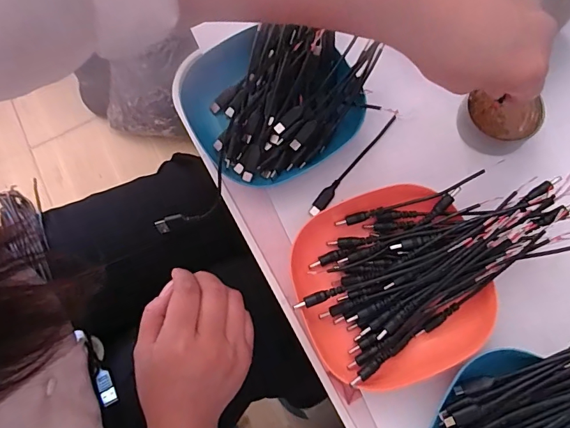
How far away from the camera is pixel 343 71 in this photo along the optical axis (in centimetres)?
35.7

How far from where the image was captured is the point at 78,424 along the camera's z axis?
289mm

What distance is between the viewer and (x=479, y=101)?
344 mm

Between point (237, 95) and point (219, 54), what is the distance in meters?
0.039

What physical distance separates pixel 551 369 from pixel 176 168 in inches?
14.72

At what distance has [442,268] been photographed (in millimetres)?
309

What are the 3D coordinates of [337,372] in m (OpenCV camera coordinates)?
(0.040, 0.117, 0.315)

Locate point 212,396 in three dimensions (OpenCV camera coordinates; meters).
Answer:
(-0.054, 0.137, 0.324)

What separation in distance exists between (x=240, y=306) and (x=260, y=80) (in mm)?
192

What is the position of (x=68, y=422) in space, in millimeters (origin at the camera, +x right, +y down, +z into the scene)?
(-137, 133, 282)

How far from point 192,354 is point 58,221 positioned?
241 millimetres

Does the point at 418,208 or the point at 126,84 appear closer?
the point at 418,208

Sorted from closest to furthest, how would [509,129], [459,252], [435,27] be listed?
[435,27], [459,252], [509,129]

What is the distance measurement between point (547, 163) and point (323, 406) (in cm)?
60.4

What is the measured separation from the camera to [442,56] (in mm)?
258

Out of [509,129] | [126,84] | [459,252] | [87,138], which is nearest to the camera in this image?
[459,252]

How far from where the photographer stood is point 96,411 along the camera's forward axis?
1.023 ft

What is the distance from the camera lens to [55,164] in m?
0.980

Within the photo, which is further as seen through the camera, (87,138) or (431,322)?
(87,138)

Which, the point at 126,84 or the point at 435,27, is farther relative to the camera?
the point at 126,84

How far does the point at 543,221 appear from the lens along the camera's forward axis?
0.284 meters

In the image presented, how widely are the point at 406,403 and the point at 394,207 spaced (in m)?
0.147

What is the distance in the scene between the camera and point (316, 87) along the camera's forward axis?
361mm
